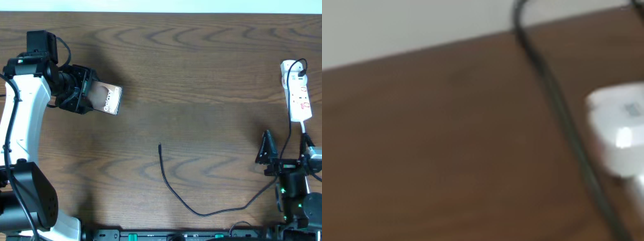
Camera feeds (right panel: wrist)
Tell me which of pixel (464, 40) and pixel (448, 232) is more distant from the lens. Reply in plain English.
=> Of pixel (464, 40) and pixel (448, 232), the one sitting further away is pixel (464, 40).
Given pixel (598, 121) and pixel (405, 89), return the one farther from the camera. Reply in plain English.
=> Depth comparison of pixel (598, 121) and pixel (405, 89): the farther is pixel (405, 89).
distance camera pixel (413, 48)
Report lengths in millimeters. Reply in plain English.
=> The distance between the lens and pixel (413, 48) is 635 mm.
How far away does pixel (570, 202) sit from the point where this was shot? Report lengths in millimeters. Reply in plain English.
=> Measured from the camera, pixel (570, 202) is 382 mm away.
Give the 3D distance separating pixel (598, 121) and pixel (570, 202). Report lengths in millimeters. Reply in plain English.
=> Pixel (598, 121) and pixel (570, 202) sit about 60 mm from each other.
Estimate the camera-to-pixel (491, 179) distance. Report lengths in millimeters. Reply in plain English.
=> The distance between the lens and pixel (491, 179) is 414 mm.
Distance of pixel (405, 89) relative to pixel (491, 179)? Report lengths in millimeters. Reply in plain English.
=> Measured point to point, pixel (491, 179) and pixel (405, 89) are 181 mm apart.
